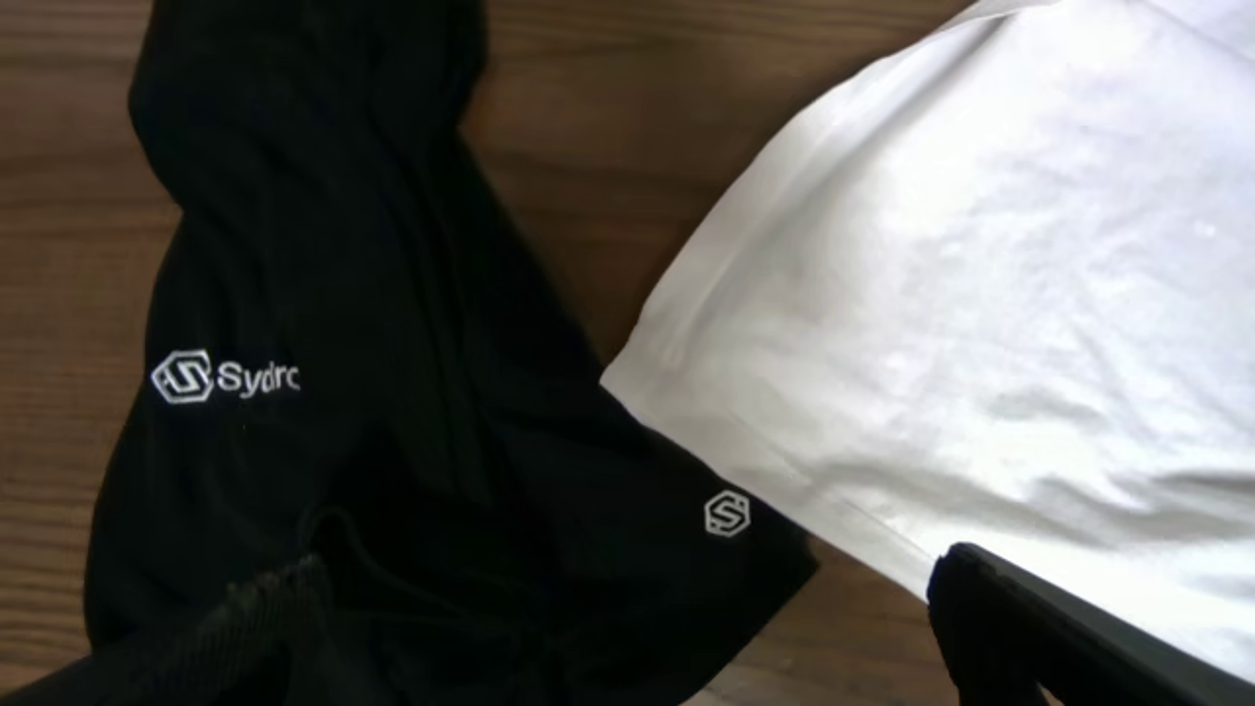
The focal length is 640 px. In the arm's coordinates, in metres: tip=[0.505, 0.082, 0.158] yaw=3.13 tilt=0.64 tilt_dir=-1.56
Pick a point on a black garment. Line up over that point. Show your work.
Black garment: at (377, 424)
Where the gripper would land: (635, 515)
Gap right in the picture ≈ -0.099 m
Gap up in the picture ≈ 0.034 m
Picture right, in the arm's axes = (cos(yaw), sin(yaw)) = (cos(3.13), sin(3.13)) = (-1.000, 0.012)
Picture up, in the arm's axes = (-sin(yaw), cos(yaw)) = (-0.012, -1.000)
Move = gap right × picture right + gap up × picture up = -0.099 × (-1.000, 0.012) + 0.034 × (-0.012, -1.000) = (0.099, -0.035) m
Goal = tip + move = (0.505, 0.082) + (0.099, -0.035) = (0.604, 0.047) m
Distance to move = √(0.099² + (-0.035)²) = 0.105 m
Lined up before the move (within 0.02 m)? 0.105 ≥ 0.02, so no
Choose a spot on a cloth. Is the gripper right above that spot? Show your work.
Cloth: at (938, 346)
Where the gripper would land: (635, 515)
Gap right in the picture ≈ 0.126 m
Gap up in the picture ≈ 0.069 m
Picture right, in the arm's axes = (cos(yaw), sin(yaw)) = (cos(3.13), sin(3.13)) = (-1.000, 0.012)
Picture up, in the arm's axes = (-sin(yaw), cos(yaw)) = (-0.012, -1.000)
Move = gap right × picture right + gap up × picture up = 0.126 × (-1.000, 0.012) + 0.069 × (-0.012, -1.000) = (-0.127, -0.067) m
Goal = tip + move = (0.505, 0.082) + (-0.127, -0.067) = (0.378, 0.015) m
Distance to move = √((-0.127)² + (-0.067)²) = 0.144 m
Lined up (within 0.02 m)? 0.144 ≥ 0.02, so no
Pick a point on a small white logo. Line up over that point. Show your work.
Small white logo: at (185, 381)
Where the gripper would land: (635, 515)
Gap right in the picture ≈ -0.181 m
Gap up in the picture ≈ 0.050 m
Picture right, in the arm's axes = (cos(yaw), sin(yaw)) = (cos(3.13), sin(3.13)) = (-1.000, 0.012)
Picture up, in the arm's axes = (-sin(yaw), cos(yaw)) = (-0.012, -1.000)
Move = gap right × picture right + gap up × picture up = -0.181 × (-1.000, 0.012) + 0.050 × (-0.012, -1.000) = (0.180, -0.052) m
Goal = tip + move = (0.505, 0.082) + (0.180, -0.052) = (0.685, 0.030) m
Distance to move = √(0.180² + (-0.052)²) = 0.187 m
Lined up before the move (within 0.02 m)? 0.187 ≥ 0.02, so no
